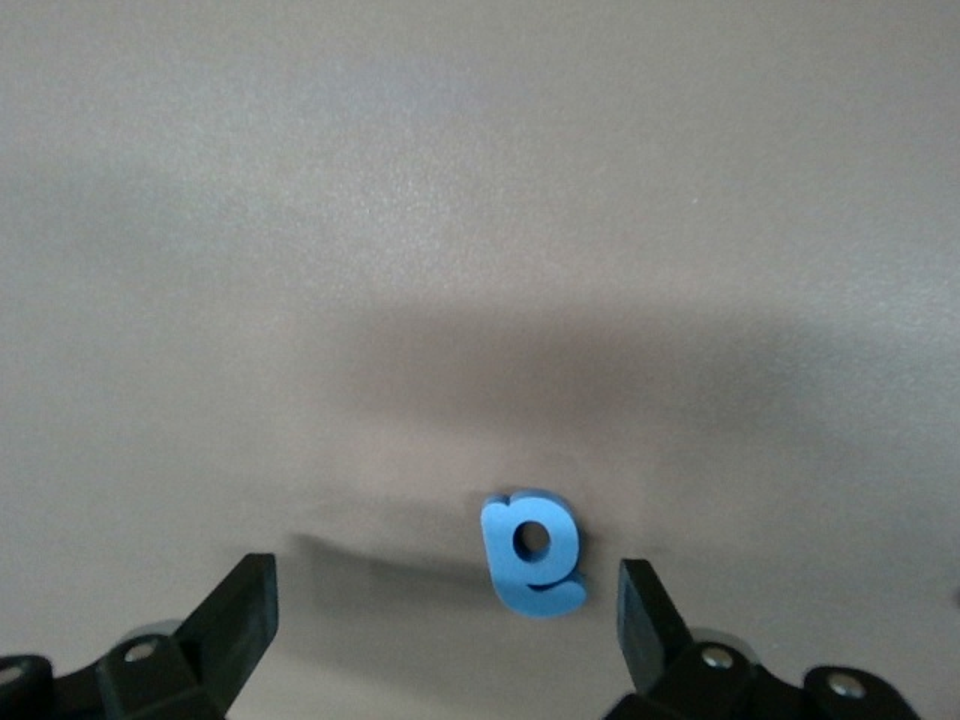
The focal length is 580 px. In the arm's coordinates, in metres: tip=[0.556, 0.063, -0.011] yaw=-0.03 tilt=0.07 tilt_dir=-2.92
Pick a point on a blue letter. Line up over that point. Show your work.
Blue letter: at (537, 584)
Where the gripper would land: (448, 586)
Gap right in the picture ≈ 0.025 m
Gap up in the picture ≈ 0.005 m
Picture right, in the arm's axes = (cos(yaw), sin(yaw)) = (cos(-0.03), sin(-0.03)) = (1.000, -0.030)
Picture up, in the arm's axes = (-sin(yaw), cos(yaw)) = (0.030, 1.000)
Move = gap right * picture right + gap up * picture up = 0.025 * (1.000, -0.030) + 0.005 * (0.030, 1.000) = (0.025, 0.004) m
Target = tip + move = (0.556, 0.063) + (0.025, 0.004) = (0.581, 0.067) m
Distance to move = sqrt(0.025^2 + 0.004^2) = 0.025 m
Lined up before the move (within 0.02 m)? 0.025 >= 0.02, so no
